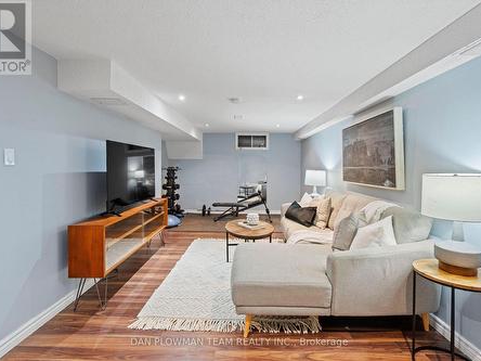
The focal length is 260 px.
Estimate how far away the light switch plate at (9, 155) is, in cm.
188.8
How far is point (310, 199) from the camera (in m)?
4.480
